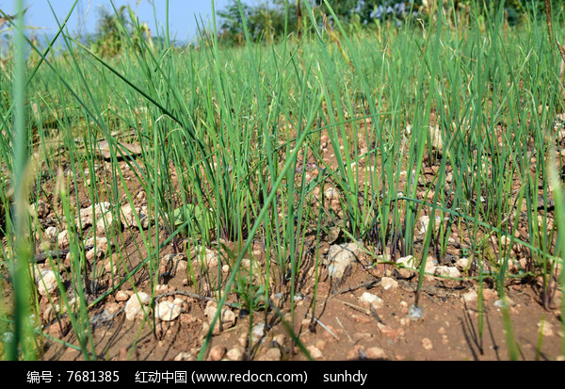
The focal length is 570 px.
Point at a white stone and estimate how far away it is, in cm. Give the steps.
Location: (341, 261)
Opposite edges: (333, 284), (350, 243)
Apparent span = √((350 - 333)² + (284 - 243)²) = 44 px
True span ≈ 5.5 cm
Depth = focal length · true span / apparent span = 570 · 5.5 / 44 = 71.2 cm
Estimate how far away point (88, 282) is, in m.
0.694
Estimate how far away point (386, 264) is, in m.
0.694
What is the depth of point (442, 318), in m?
0.608
